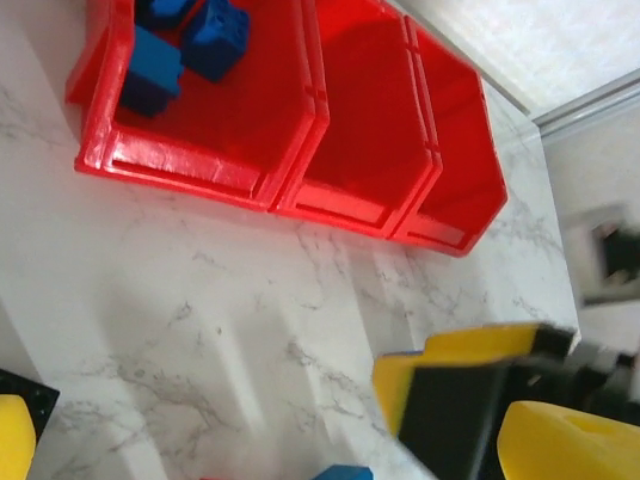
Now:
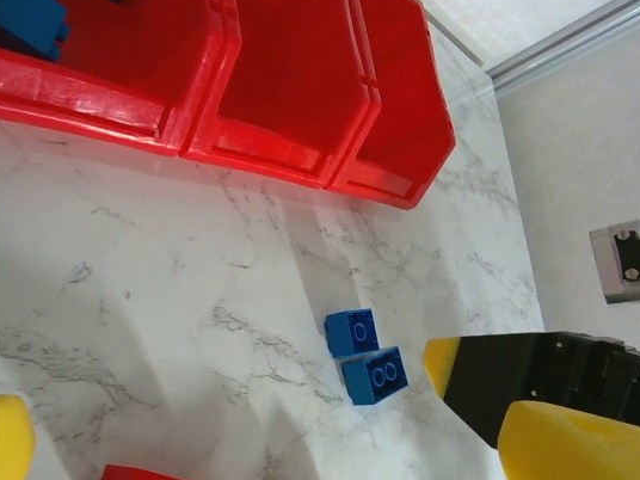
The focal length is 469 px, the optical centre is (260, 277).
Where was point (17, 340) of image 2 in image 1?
[134, 367]
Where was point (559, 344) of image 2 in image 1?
moved
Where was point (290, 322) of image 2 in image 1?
[352, 360]
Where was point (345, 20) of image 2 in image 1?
[411, 92]
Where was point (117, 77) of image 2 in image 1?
[215, 141]
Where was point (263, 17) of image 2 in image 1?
[333, 82]
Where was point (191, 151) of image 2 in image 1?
[278, 207]
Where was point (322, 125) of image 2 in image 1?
[387, 183]
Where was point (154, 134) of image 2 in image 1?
[249, 194]
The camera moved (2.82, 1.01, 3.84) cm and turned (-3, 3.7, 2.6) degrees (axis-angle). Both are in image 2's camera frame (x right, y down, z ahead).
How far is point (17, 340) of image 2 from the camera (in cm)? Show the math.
In image 1: (134, 367)
Lens distortion: small
Without the rotation = (134, 367) rotated by (3, -3.7, -2.6) degrees = (106, 350)
Parallax in x = 106 - 17 = 89 px
Pixels from centre = 106 - 260 = -154 px
Depth = (focal length * move right - pixels from centre * move ahead) / parallax = (469 * 2.82 - (-154) * 3.84) / 89 = (1322.58 - (-591.36)) / 89 = 1913.94 / 89 = 21.5 cm
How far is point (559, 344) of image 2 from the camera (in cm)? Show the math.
In image 1: it moved, so can't triangulate
Depth by eye: about 21.5 cm
